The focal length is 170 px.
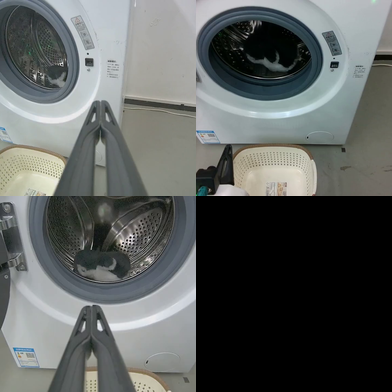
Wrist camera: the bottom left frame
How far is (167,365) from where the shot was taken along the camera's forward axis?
1.817 feet

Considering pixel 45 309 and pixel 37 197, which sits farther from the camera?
pixel 45 309

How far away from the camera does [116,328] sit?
0.46 metres

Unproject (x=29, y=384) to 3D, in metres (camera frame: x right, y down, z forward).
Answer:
(-0.242, 0.316, 0.555)

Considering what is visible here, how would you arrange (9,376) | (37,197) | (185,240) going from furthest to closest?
(9,376)
(185,240)
(37,197)

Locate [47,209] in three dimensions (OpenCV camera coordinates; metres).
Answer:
(-0.101, -0.168, 0.325)

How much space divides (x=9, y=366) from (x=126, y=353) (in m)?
0.45

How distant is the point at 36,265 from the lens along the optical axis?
14.91 inches

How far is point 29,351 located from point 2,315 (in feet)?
0.74

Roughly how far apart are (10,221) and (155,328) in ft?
1.40

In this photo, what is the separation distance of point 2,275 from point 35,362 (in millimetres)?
369

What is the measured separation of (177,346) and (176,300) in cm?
16.5

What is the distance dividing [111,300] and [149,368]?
307 millimetres

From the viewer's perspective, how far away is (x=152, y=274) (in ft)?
1.36

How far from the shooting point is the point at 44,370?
23.56 inches

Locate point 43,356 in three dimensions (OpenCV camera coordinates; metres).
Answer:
(-0.182, 0.207, 0.534)

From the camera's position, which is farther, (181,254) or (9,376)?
(9,376)

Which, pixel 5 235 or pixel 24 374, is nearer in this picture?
pixel 5 235

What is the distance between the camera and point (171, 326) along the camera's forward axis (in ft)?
1.47

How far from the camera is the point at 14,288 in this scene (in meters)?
0.39

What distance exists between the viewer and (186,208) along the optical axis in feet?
1.02

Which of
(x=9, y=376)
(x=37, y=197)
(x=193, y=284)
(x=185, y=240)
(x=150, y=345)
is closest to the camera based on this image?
(x=37, y=197)

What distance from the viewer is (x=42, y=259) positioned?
0.37 meters
